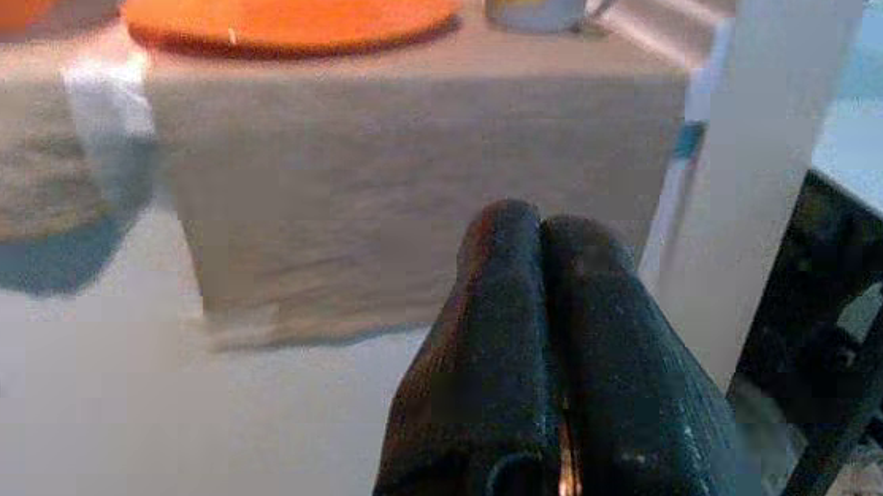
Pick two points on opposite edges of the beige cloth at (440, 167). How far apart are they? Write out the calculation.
Actual size ≈ 31.1 cm
Edge pixels: (177, 205), (676, 134)
Size in pixels = √((676 - 177)² + (205 - 134)²) = 504 px
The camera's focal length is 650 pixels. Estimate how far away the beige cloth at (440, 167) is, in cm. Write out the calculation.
Depth = focal length · actual size / size in pixels = 650 · 31.1 / 504 = 40.1 cm
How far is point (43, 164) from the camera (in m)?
0.341
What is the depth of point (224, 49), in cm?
36.7
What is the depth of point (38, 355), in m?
0.425
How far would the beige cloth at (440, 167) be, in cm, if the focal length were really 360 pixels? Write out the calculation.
Depth = focal length · actual size / size in pixels = 360 · 31.1 / 504 = 22.2 cm
